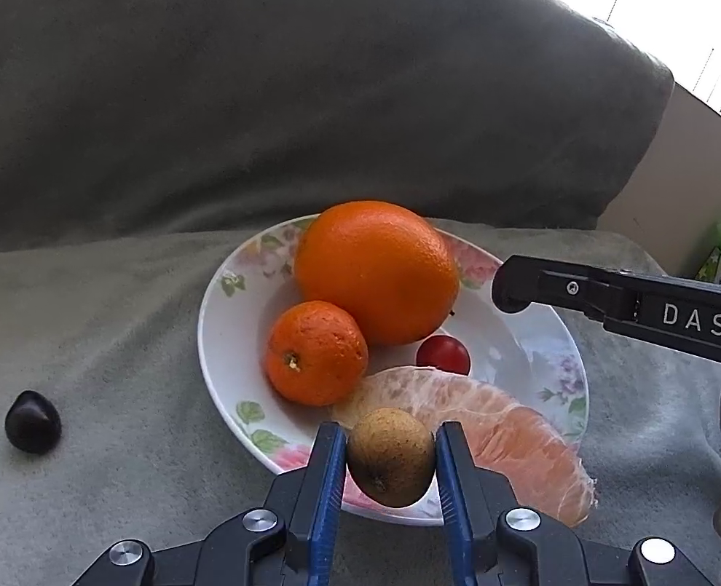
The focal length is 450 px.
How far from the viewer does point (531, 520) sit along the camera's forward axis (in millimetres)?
71

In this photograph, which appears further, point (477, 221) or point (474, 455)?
point (477, 221)

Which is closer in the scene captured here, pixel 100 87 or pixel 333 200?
pixel 100 87

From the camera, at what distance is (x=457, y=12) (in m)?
0.25

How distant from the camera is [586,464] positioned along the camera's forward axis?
188 mm

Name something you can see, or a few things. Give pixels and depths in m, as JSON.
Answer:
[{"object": "plate", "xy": [226, 361], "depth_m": 0.165}]

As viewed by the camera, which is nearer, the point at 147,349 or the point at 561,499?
the point at 561,499

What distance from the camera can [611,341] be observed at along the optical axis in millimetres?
272

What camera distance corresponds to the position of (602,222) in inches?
18.13

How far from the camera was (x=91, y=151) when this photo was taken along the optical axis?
227 mm

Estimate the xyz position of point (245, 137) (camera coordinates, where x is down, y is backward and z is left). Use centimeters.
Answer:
(-9.8, -26.4, 7.3)

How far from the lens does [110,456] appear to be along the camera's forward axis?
0.481 ft

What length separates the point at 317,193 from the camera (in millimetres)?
306

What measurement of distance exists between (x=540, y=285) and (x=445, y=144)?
0.585ft

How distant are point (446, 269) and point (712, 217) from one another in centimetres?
61.9

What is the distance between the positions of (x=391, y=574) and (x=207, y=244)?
197 millimetres

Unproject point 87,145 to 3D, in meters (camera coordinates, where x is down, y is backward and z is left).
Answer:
(-0.090, -0.223, 0.165)

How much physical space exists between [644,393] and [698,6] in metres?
1.71
